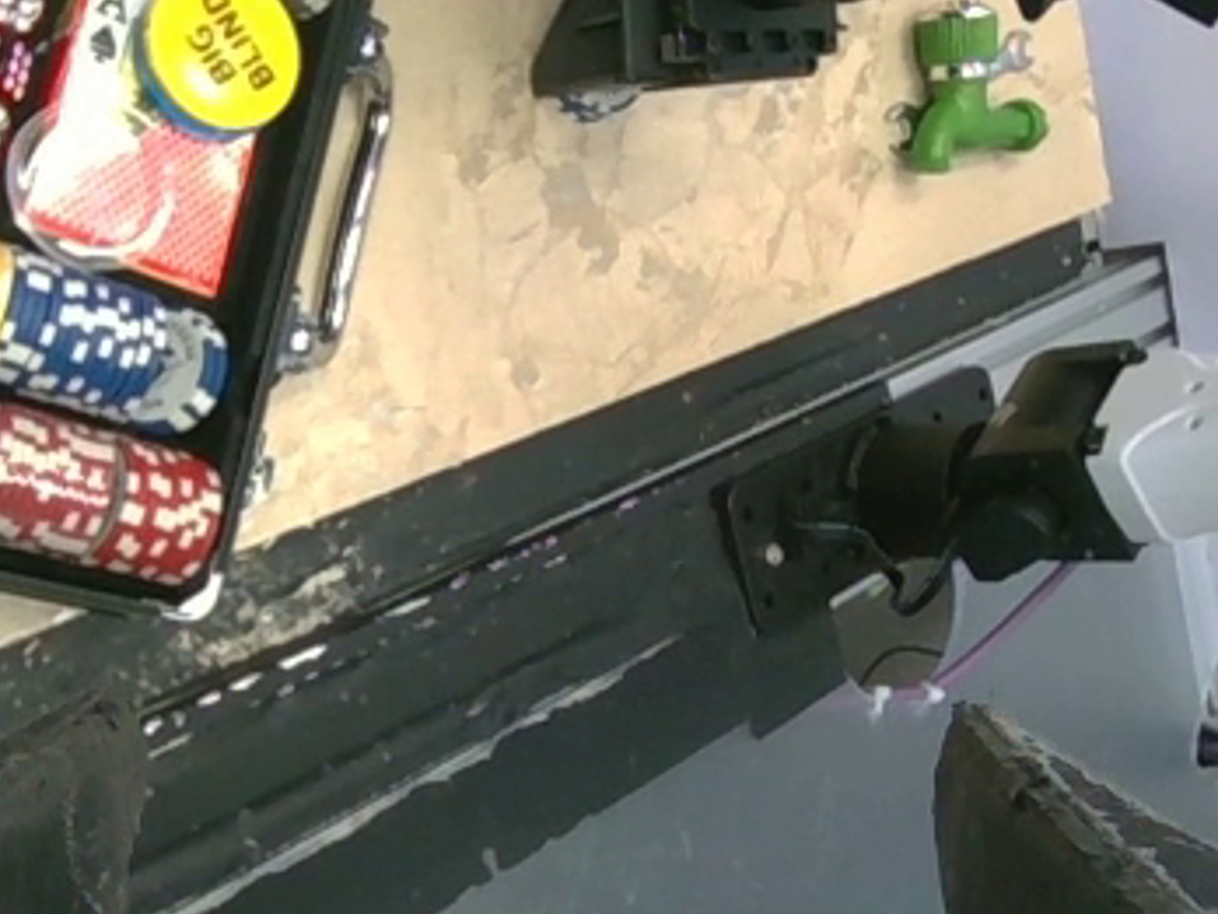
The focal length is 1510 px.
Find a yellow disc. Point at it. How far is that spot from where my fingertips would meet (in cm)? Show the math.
Where the fingertips would meet: pixel (540, 722), depth: about 14.8 cm
Yellow disc: pixel (222, 40), depth: about 45.9 cm
Forward = object depth - fingertip depth = 45.9 - 14.8 = 31.1 cm
Right of the fingertips: about -11.4 cm
Down from the fingertips: about -15.7 cm
Total distance = sqrt(forward^2 + right^2 + down^2) = sqrt(31.1^2 + (-11.4)^2 + (-15.7)^2) = 36.7 cm
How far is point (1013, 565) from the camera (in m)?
0.62
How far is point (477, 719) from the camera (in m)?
0.56
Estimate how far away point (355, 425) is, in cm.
53.8
